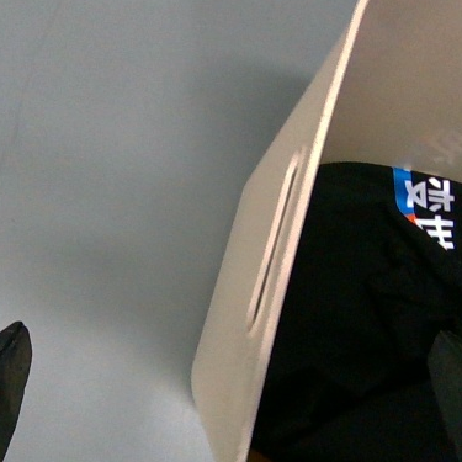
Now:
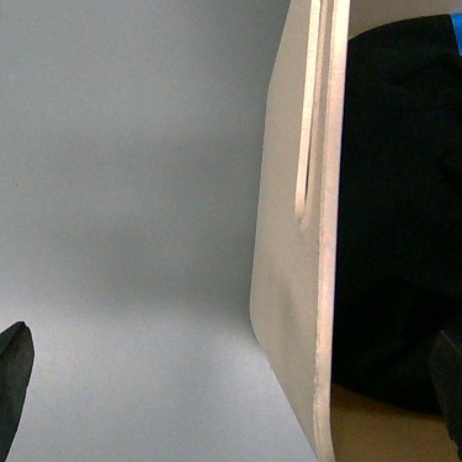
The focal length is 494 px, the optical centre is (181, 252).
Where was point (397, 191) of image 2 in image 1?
[328, 298]
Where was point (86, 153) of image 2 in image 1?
[80, 207]
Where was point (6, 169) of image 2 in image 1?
[6, 204]
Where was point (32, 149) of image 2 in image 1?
[33, 193]
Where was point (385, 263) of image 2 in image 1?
[308, 354]
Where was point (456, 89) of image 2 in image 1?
[387, 227]
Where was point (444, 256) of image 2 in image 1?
[354, 358]
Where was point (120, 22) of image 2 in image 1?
[132, 103]
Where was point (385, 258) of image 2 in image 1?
[309, 350]
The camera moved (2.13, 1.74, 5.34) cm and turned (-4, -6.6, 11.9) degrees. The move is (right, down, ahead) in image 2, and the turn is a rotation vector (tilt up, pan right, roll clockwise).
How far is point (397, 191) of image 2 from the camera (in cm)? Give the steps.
Match in image 1: (328, 298)
Lens distortion: small
Without the rotation = (328, 298) rotated by (4, 6.6, -11.9) degrees = (395, 226)
Disparity in y = 226 − 191 = 35 px
Pixels from centre = 226 − 252 = -26 px
Depth = (focal length × move down − pixels from centre × move ahead) / disparity = (494 × 1.74 − (-26) × 5.34) / 35 = (859.56 − (-138.84)) / 35 = 998.4 / 35 = 28.5 cm
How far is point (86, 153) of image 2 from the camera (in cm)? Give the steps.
Match in image 1: (80, 207)
Lens distortion: small
Without the rotation = (80, 207) rotated by (4, 6.6, -11.9) degrees = (127, 189)
Disparity in x = 127 − 86 = 41 px
Pixels from centre = 127 − 181 = -54 px
Depth = (focal length × move right − pixels from centre × move ahead) / disparity = (494 × 2.13 − (-54) × 5.34) / 41 = (1052.22 − (-288.36)) / 41 = 1340.58 / 41 = 32.7 cm
